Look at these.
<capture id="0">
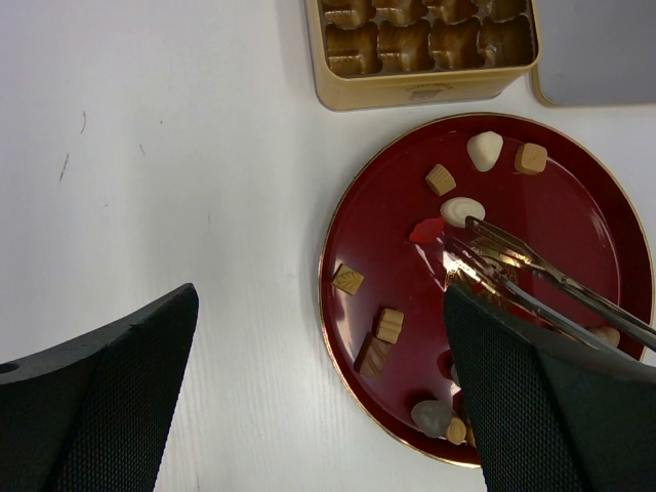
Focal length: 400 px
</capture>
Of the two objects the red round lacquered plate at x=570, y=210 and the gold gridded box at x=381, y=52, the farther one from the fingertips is the red round lacquered plate.
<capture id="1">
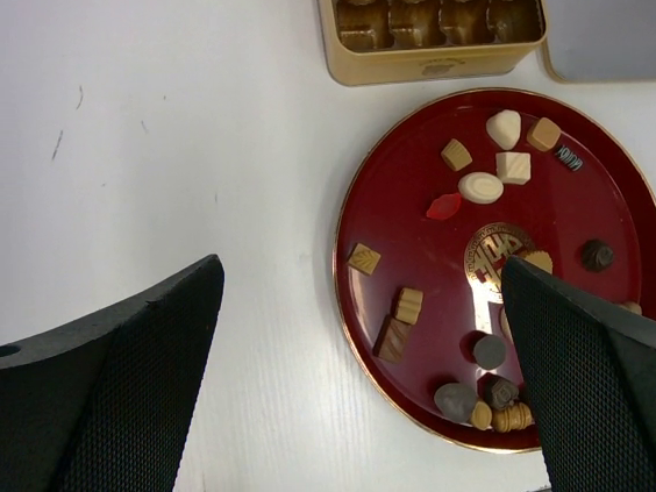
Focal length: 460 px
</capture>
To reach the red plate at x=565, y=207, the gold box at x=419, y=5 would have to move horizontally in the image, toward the right.
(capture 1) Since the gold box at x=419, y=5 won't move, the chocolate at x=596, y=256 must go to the left in the image to meet it.
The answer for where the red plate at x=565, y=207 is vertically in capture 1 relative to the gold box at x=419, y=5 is down.
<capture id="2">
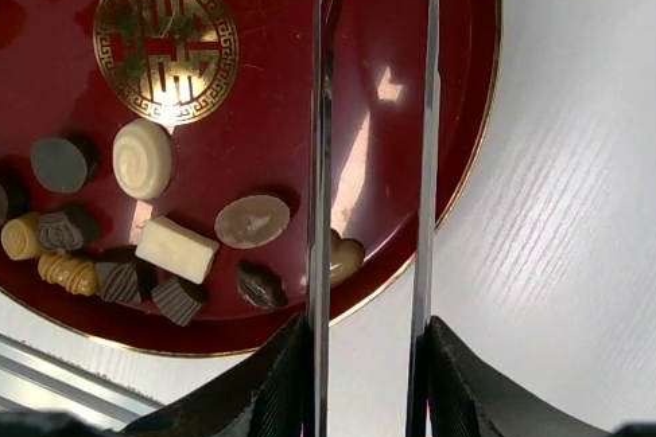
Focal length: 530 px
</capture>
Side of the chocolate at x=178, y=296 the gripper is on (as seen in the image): right
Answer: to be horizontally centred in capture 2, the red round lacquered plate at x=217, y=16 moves right.
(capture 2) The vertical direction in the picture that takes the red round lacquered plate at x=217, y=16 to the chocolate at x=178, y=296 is down.
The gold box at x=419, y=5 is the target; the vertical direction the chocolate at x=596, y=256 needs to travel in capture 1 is up.
